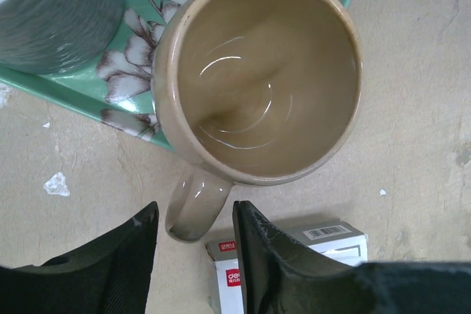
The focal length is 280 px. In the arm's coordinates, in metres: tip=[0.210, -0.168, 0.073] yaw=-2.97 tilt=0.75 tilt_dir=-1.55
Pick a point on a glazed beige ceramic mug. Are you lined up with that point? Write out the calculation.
Glazed beige ceramic mug: pixel (232, 81)
Where the gripper would land if lowered vertically: (202, 207)
Error right in the picture ≈ 0.018 m
Error up in the picture ≈ 0.068 m
Picture right, in the arm's axes = (cos(yaw), sin(yaw)) = (cos(-2.97), sin(-2.97)) = (-0.985, -0.171)
Picture up, in the arm's axes = (-sin(yaw), cos(yaw)) = (0.171, -0.985)
Move = error right * picture right + error up * picture up = 0.018 * (-0.985, -0.171) + 0.068 * (0.171, -0.985) = (-0.006, -0.070) m
Target = tip + move = (0.210, -0.168) + (-0.006, -0.070) = (0.204, -0.238) m
Length of the move = sqrt((-0.006)^2 + (-0.070)^2) = 0.070 m
Lined up (within 0.02 m)? 0.070 >= 0.02, so no
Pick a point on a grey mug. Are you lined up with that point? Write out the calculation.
Grey mug: pixel (40, 35)
Where the gripper would land if lowered vertically: (202, 207)
Error right in the picture ≈ -0.074 m
Error up in the picture ≈ 0.082 m
Picture right, in the arm's axes = (cos(yaw), sin(yaw)) = (cos(-2.97), sin(-2.97)) = (-0.985, -0.171)
Picture up, in the arm's axes = (-sin(yaw), cos(yaw)) = (0.171, -0.985)
Move = error right * picture right + error up * picture up = -0.074 * (-0.985, -0.171) + 0.082 * (0.171, -0.985) = (0.087, -0.068) m
Target = tip + move = (0.210, -0.168) + (0.087, -0.068) = (0.297, -0.236) m
Length of the move = sqrt(0.087^2 + (-0.068)^2) = 0.110 m
Lined up (within 0.02 m)? 0.110 >= 0.02, so no
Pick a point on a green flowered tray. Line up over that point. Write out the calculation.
Green flowered tray: pixel (101, 91)
Where the gripper would land if lowered vertically: (202, 207)
Error right in the picture ≈ -0.063 m
Error up in the picture ≈ 0.067 m
Picture right, in the arm's axes = (cos(yaw), sin(yaw)) = (cos(-2.97), sin(-2.97)) = (-0.985, -0.171)
Picture up, in the arm's axes = (-sin(yaw), cos(yaw)) = (0.171, -0.985)
Move = error right * picture right + error up * picture up = -0.063 * (-0.985, -0.171) + 0.067 * (0.171, -0.985) = (0.074, -0.055) m
Target = tip + move = (0.210, -0.168) + (0.074, -0.055) = (0.284, -0.223) m
Length of the move = sqrt(0.074^2 + (-0.055)^2) = 0.092 m
Lined up before the move (within 0.02 m)? 0.092 >= 0.02, so no
